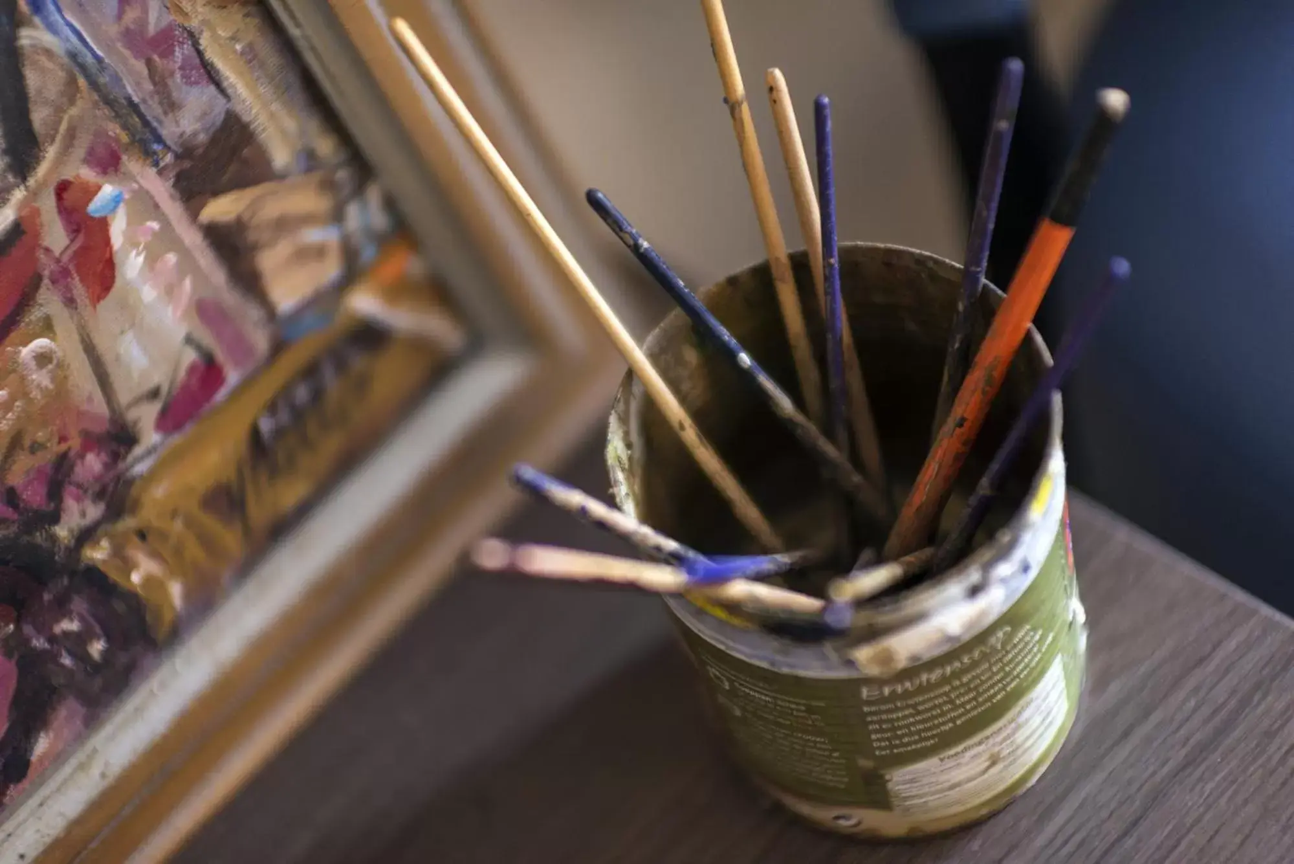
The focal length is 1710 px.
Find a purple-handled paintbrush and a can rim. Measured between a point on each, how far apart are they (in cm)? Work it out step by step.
Purple-handled paintbrush: pixel (981, 233), depth ≈ 38.0 cm
Can rim: pixel (924, 590), depth ≈ 36.7 cm
Difference in the image plane ≈ 7.9 cm
Depth difference = 38.0 - 36.7 = 1.3 cm
Distance = sqrt(difference in the image plane^2 + depth difference^2) = sqrt(7.9^2 + 1.3^2) = 8.0 cm
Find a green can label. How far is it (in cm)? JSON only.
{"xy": [915, 712], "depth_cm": 39.0}
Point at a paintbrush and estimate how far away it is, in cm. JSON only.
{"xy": [589, 294], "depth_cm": 39.4}
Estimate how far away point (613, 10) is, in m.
0.532
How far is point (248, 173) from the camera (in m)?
0.474
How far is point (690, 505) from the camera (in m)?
0.466
